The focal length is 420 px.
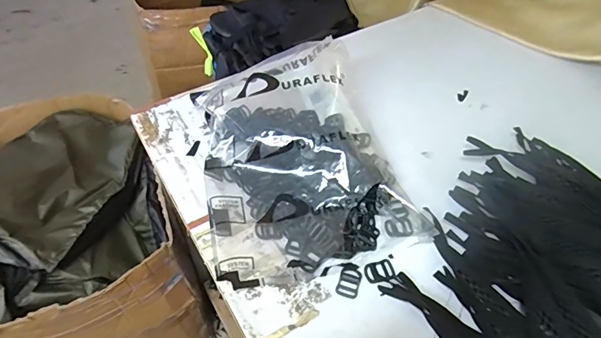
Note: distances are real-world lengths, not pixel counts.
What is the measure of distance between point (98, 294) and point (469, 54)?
82.7 centimetres

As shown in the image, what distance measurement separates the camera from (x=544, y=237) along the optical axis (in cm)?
50.4

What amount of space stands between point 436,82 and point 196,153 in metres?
0.450

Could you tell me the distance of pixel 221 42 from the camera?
104.7 cm

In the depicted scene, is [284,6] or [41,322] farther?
[284,6]

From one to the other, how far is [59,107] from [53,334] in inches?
21.80

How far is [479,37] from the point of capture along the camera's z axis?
0.857 meters

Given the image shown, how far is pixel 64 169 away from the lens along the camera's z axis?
89.0 cm

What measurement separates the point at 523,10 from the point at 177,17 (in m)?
0.904

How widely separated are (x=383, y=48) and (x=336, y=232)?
1.418 ft

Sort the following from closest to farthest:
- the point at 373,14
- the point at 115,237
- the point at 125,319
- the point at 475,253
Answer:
the point at 475,253 → the point at 125,319 → the point at 115,237 → the point at 373,14

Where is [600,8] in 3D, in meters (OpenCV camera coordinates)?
(0.567, -0.303, 0.800)

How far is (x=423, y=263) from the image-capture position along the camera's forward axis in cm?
53.9

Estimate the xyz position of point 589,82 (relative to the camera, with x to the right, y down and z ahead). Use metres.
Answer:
(0.517, -0.155, 0.755)

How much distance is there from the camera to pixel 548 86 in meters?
0.753

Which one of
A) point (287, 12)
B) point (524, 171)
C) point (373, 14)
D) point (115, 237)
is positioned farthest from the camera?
point (373, 14)

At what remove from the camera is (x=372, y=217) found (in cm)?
56.7

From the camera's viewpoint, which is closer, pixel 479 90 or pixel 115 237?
pixel 479 90

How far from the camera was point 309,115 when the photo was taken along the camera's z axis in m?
0.672

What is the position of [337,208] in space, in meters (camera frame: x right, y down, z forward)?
(0.048, 0.052, 0.557)

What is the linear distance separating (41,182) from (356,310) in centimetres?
67.9

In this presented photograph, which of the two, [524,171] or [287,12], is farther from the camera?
[287,12]

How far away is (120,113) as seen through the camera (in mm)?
1089
